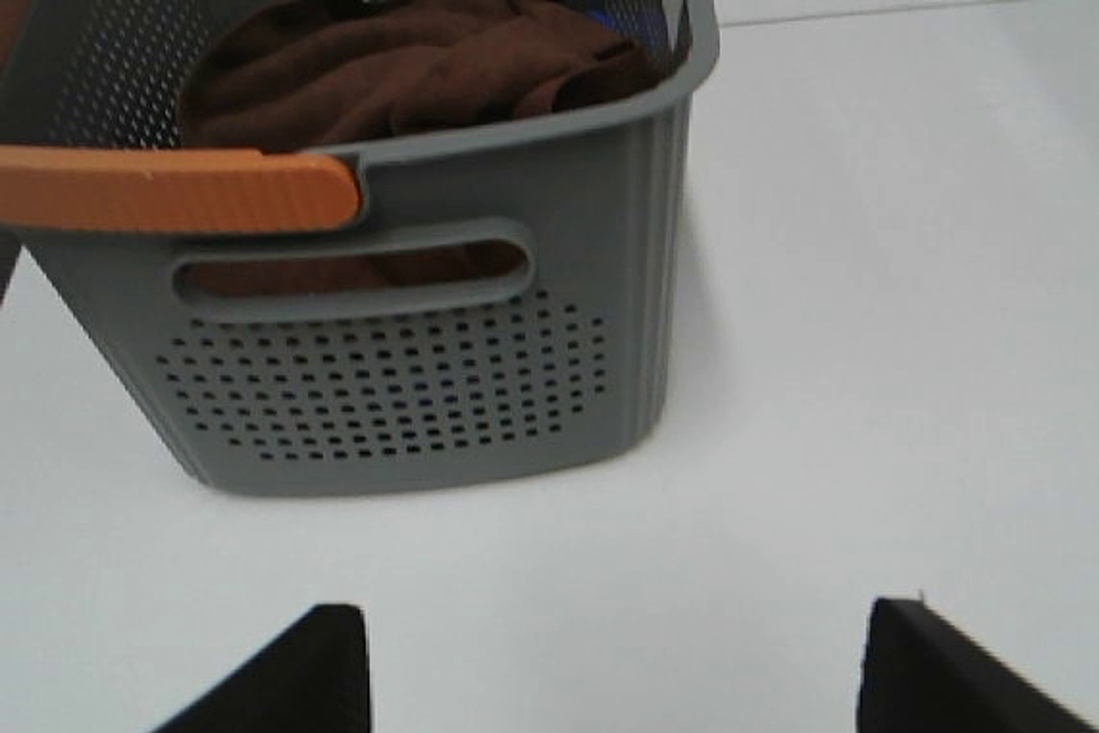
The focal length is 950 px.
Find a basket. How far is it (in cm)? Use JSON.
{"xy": [426, 368], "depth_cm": 36.9}
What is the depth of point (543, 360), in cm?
37.7
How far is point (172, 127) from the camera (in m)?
0.506
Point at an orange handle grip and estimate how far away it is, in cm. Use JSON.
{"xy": [176, 189], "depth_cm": 28.4}
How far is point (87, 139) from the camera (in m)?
0.420
